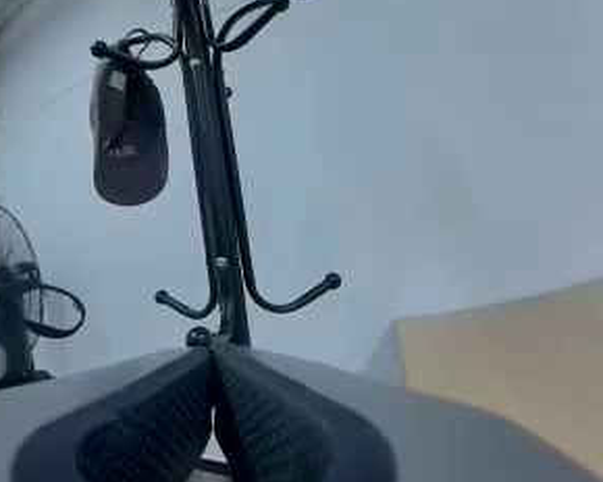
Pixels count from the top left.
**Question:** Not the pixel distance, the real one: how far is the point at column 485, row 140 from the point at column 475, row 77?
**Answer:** 0.8 feet

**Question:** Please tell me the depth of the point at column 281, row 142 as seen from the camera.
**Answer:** 4.2 feet

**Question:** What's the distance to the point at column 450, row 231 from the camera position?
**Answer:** 4.0 feet

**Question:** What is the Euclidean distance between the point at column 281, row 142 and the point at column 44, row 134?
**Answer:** 5.1 feet

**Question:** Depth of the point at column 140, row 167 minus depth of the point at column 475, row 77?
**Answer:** -2.2 feet

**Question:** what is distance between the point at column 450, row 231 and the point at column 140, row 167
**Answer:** 3.6 feet

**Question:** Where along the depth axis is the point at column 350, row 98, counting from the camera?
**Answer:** 4.0 feet

